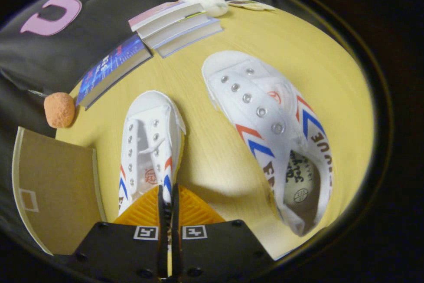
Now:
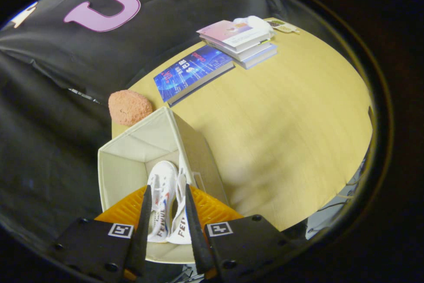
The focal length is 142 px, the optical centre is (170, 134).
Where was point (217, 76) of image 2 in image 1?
[127, 73]
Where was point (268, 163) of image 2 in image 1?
hidden
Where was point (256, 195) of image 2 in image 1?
hidden
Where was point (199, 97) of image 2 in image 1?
[105, 99]
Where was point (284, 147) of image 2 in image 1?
hidden
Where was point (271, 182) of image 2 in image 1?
hidden
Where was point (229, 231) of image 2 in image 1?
on the gripper
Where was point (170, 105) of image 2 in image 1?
[85, 108]
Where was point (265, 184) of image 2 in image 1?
hidden
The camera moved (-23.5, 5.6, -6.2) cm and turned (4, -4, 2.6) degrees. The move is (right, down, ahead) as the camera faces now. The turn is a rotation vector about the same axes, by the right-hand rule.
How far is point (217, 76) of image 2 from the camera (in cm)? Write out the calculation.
In image 1: (127, 73)
Lens distortion: too large to triangulate
Depth by eye ≈ 38.4 cm
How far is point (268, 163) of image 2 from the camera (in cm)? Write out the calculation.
In image 1: hidden, so can't triangulate
Depth by eye ≈ 24.9 cm
